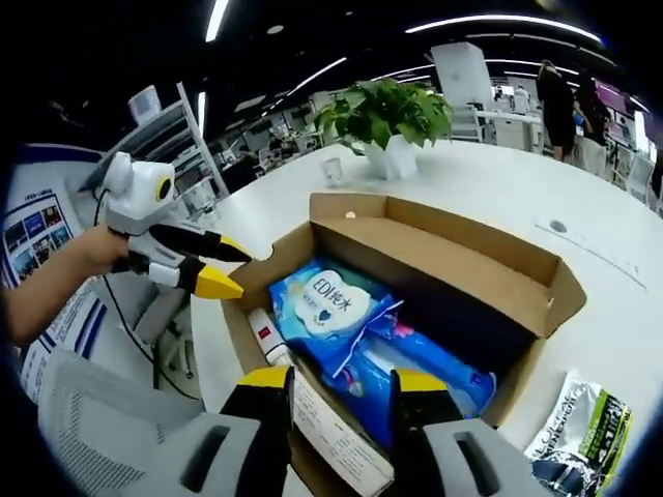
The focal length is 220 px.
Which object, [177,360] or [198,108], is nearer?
[177,360]

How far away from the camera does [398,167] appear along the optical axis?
55.1 centimetres

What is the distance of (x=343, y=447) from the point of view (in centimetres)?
10.0

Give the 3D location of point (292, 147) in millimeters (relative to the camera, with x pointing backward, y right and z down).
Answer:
(-4866, -1219, -3015)

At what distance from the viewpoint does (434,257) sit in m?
0.20

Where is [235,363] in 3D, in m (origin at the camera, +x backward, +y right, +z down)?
(-0.255, -0.144, 0.134)

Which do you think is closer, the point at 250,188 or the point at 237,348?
the point at 237,348

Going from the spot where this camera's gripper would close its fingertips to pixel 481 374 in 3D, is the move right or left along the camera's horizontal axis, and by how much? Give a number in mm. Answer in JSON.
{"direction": "right", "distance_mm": 95}

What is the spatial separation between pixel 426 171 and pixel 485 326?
22.50 inches

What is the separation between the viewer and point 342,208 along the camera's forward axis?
1.068 feet

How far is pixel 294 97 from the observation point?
4.84 m

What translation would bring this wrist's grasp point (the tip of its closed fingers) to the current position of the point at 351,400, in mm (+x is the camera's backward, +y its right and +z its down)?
(-15, -3, 45)

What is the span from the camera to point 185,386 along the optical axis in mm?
1059

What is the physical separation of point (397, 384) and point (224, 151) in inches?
264.74

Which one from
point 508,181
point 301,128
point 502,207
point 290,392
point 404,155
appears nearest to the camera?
point 290,392

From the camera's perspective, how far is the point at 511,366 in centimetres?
10.8

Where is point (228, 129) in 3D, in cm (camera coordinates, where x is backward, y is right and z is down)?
(-475.6, -321.3, -391.1)

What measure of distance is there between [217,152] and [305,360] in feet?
22.11

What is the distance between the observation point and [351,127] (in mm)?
481

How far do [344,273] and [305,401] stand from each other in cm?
16.8

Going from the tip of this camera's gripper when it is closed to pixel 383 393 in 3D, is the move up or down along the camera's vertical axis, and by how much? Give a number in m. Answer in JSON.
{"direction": "down", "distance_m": 0.031}

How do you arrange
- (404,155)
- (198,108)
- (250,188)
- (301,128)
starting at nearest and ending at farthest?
1. (404,155)
2. (250,188)
3. (198,108)
4. (301,128)

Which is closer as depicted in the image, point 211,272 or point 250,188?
point 211,272

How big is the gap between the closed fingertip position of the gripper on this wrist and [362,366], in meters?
0.03

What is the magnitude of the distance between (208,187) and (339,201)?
6.444 feet

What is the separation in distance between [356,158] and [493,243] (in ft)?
2.73

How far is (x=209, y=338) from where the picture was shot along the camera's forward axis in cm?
30.8
